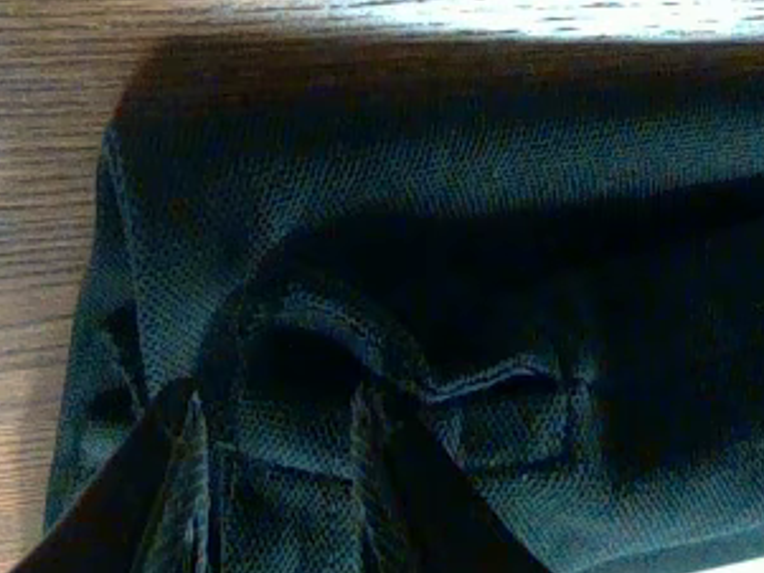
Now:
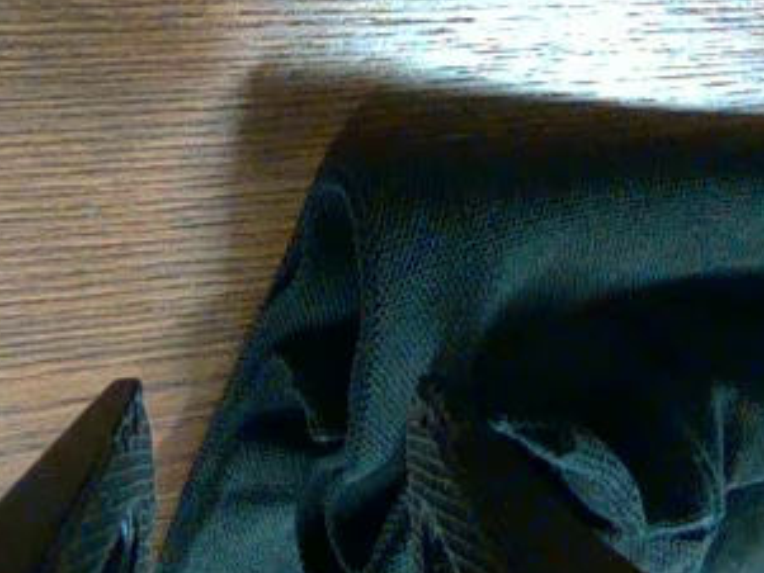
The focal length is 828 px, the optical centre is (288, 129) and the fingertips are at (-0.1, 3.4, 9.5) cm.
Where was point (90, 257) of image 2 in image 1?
[72, 160]
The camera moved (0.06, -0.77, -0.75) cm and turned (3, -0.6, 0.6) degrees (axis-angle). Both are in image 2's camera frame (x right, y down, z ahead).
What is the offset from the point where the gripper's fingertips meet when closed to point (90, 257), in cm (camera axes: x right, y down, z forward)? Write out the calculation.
Same point in image 1: (72, 160)
Lens distortion: small
With the camera's turn undone = (72, 160) rotated by (-3, 0.6, -0.6) degrees = (81, 206)
Shift in y = 206 - 257 = -51 px
Pixels from centre = 206 - 129 = 77 px
Depth = (focal length * move down - pixels from centre * move ahead) / shift = (828 * (-0.77) - 77 * (-0.75)) / (-51) = (-637.56 - (-57.75)) / (-51) = -579.81 / (-51) = 11.4 cm
Right of the camera = (x - centre x) * depth / focal length = (90 - 288) * 11.4 / 828 = -2.7 cm
Down from the camera = (y - centre y) * depth / focal length = (257 - 129) * 11.4 / 828 = 1.8 cm
From the fingertips = (right, down, depth) - fingertips = (-2.7, 1.8, 11.4) - (-0.1, 3.4, 9.5) = (-2.6, -1.6, 1.9) cm
Is that point where the fingertips would close? no
